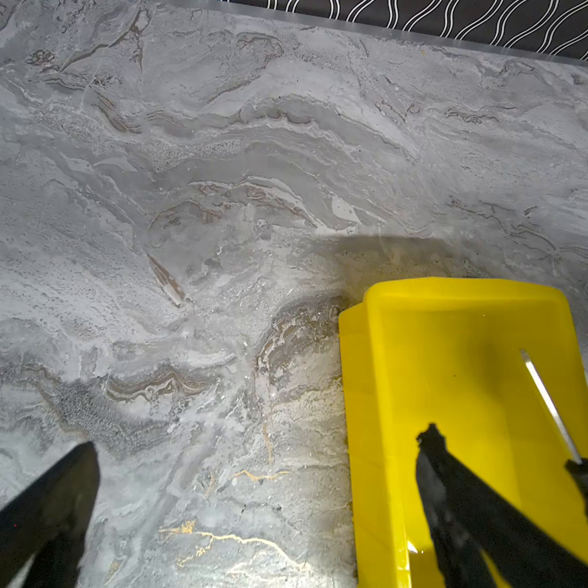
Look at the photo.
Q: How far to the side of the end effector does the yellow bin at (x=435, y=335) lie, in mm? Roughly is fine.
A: 169 millimetres to the right
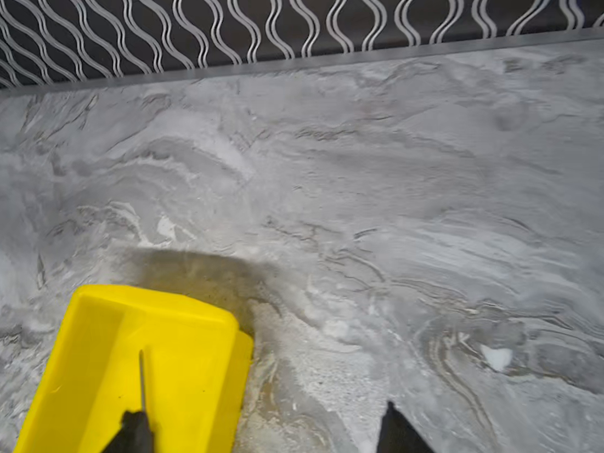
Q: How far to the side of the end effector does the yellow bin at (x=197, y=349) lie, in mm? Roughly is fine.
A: 79 millimetres to the left
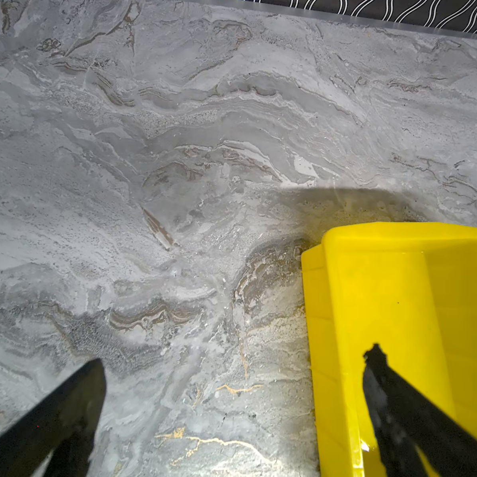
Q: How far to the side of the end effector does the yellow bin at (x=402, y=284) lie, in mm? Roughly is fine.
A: 193 millimetres to the right
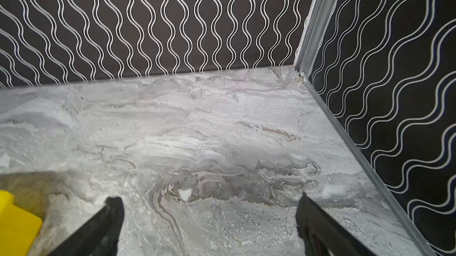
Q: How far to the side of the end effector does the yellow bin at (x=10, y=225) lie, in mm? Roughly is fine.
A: 249 millimetres to the left
